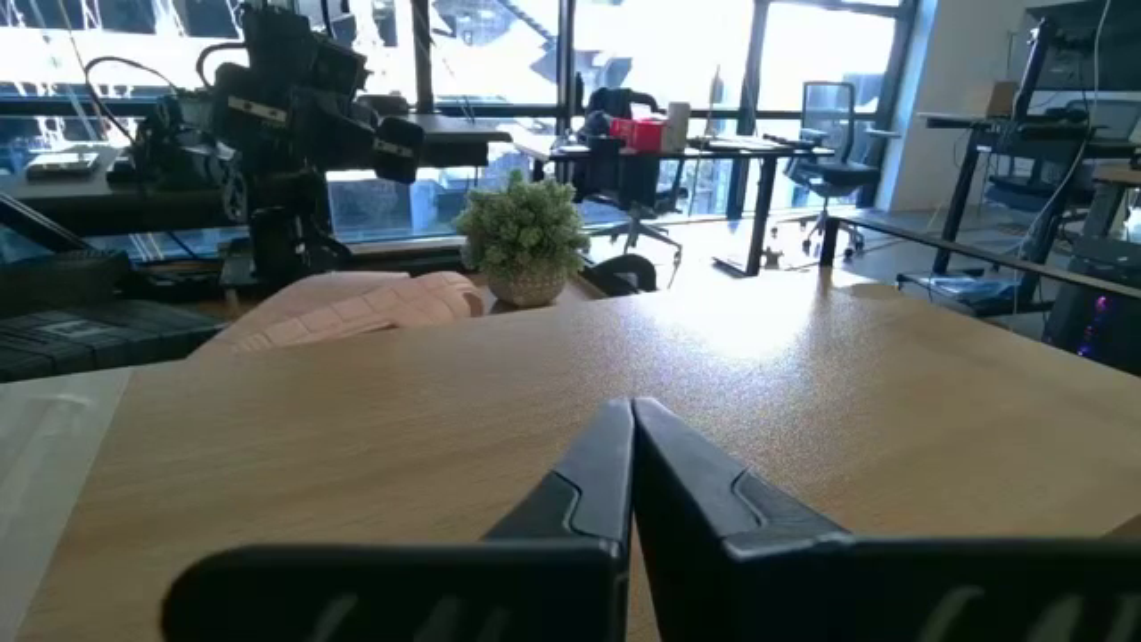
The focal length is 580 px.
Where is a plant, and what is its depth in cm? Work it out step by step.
Position in the image: (521, 222)
Opposite edges: (455, 225), (582, 221)
Span in pixels = sqrt((582 - 455)^2 + (225 - 221)^2) = 127 px
Physical span: about 13.7 cm
Depth = focal length * physical span / span in pixels = 580 * 13.7 / 127 = 62.6 cm
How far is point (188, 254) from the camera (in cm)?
77.0
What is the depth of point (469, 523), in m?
0.143
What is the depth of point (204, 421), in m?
0.177
